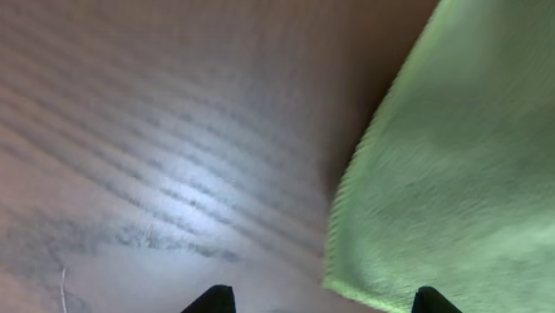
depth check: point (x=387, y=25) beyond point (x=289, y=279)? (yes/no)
no
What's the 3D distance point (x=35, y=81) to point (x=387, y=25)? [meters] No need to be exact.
0.13
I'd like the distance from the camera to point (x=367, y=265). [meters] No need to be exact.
0.15
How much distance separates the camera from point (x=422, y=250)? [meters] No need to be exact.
0.15
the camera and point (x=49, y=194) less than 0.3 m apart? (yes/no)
yes
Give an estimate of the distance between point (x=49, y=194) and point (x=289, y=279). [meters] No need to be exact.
0.10
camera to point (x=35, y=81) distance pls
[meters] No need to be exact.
0.16
